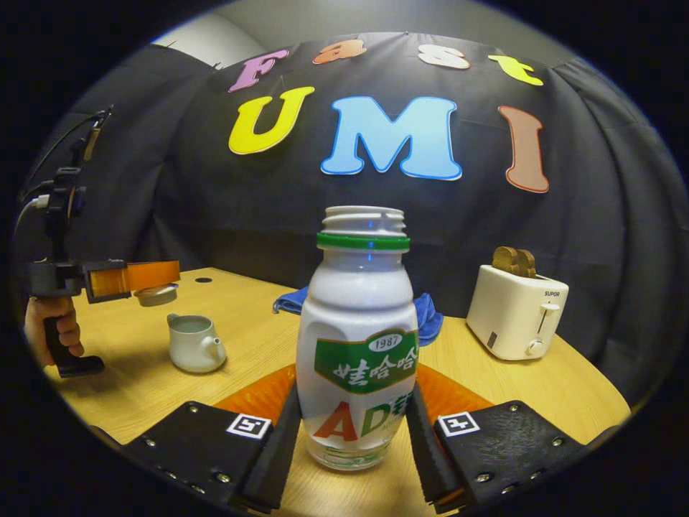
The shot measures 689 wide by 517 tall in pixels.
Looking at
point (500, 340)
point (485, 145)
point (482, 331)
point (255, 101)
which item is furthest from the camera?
point (255, 101)

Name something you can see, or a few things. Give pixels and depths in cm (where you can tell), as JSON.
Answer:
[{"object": "small white teapot", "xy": [194, 343], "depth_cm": 19.1}, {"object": "white toaster", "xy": [516, 311], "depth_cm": 26.6}, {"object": "lid", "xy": [156, 294], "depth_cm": 16.2}, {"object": "wooden table", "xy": [250, 345], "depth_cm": 30.5}, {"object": "white water bottle", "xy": [359, 337]}]

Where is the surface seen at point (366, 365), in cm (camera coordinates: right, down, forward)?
(0.8, 4.5, 7.6)

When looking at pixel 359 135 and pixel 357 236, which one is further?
pixel 359 135

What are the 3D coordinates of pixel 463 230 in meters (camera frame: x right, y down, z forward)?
(0.275, -0.076, 0.473)

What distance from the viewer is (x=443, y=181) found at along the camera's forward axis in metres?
0.468

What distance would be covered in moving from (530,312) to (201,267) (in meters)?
0.874

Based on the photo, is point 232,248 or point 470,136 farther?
point 232,248

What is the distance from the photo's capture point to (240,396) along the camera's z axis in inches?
3.33

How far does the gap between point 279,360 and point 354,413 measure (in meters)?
0.235

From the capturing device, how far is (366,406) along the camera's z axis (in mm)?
78

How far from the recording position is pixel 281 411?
7.8 centimetres

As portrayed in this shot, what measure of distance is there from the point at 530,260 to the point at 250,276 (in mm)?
727

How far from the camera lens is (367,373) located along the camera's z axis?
0.250 ft

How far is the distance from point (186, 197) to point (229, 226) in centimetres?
22.4

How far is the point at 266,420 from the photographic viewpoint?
0.210ft

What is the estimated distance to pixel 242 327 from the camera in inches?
14.04

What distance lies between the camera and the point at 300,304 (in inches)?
17.73
